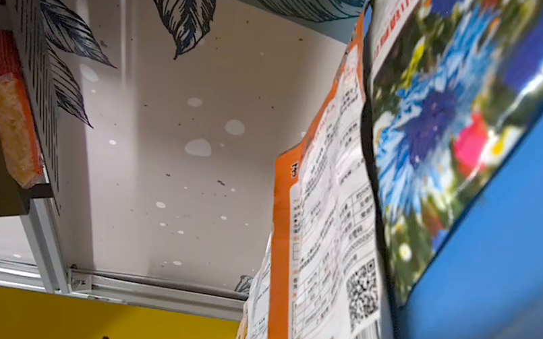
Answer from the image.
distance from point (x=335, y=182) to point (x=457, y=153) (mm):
77
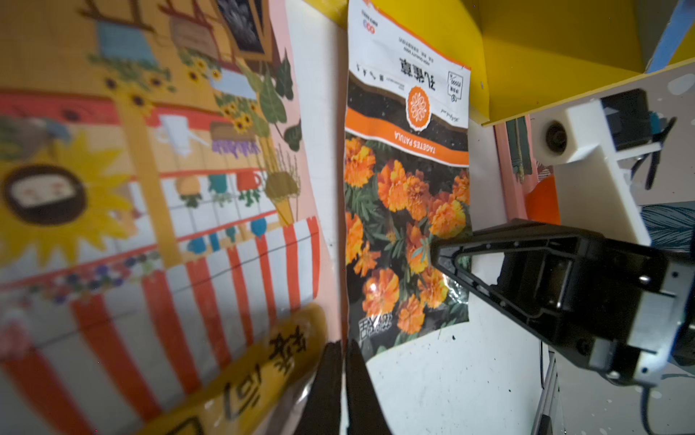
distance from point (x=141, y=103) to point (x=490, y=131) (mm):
375
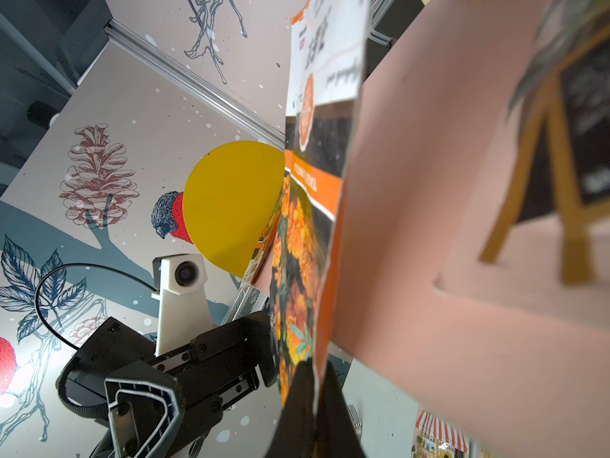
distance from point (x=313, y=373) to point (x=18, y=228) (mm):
834
